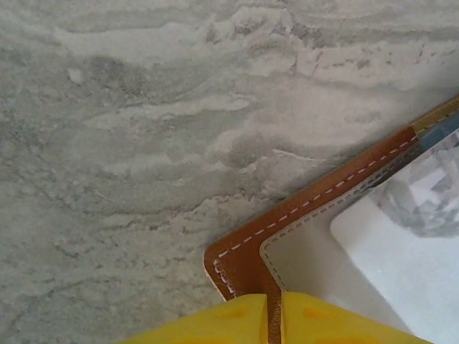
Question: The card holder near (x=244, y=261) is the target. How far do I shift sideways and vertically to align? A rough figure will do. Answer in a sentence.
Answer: The sideways and vertical offset from the gripper's axis to the card holder near (x=244, y=261) is 7 millimetres to the left and 14 millimetres up.

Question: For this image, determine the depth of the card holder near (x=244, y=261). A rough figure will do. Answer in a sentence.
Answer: The card holder near (x=244, y=261) has a depth from the camera of 89 millimetres.

